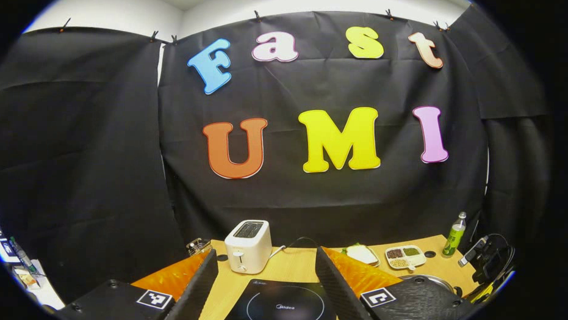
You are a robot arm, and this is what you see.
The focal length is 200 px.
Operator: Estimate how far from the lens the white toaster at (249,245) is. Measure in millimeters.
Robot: ~547 mm
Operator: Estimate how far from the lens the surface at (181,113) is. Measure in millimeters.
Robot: ~901 mm
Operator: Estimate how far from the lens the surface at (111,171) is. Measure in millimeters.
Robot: ~600 mm
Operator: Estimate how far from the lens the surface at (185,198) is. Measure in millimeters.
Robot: ~905 mm
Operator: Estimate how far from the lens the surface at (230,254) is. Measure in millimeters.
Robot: ~558 mm
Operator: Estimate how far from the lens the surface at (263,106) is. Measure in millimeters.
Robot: ~862 mm
